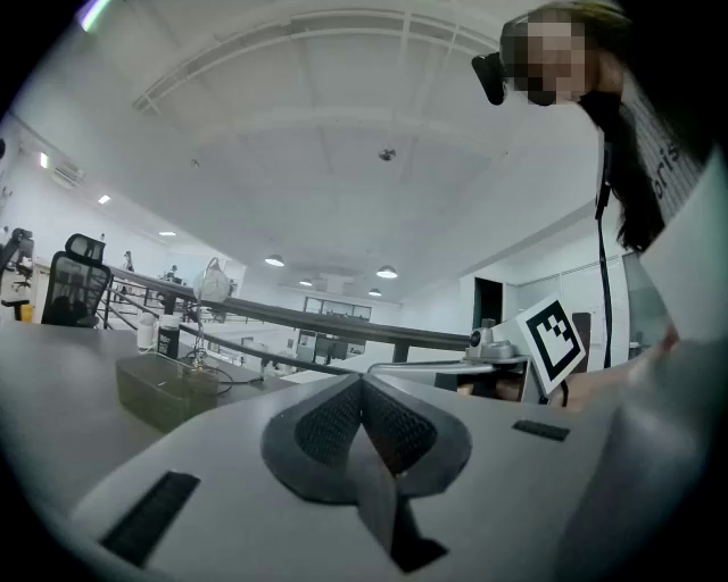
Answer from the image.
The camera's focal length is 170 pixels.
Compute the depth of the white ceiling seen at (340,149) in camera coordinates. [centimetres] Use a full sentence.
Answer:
The camera is separated from the white ceiling seen at (340,149) by 230.9 centimetres.
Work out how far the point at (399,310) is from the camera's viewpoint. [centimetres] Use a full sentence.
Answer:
From the lens, the point at (399,310) is about 632.3 centimetres away.
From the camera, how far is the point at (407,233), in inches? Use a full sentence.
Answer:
From where the picture was taken, the point at (407,233) is about 158.6 inches away.
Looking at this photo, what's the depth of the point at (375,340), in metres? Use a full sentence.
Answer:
From the viewpoint of this photo, the point at (375,340) is 0.749 metres away.
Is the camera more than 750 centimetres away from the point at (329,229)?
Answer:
Nope
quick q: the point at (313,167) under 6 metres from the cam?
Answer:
Yep
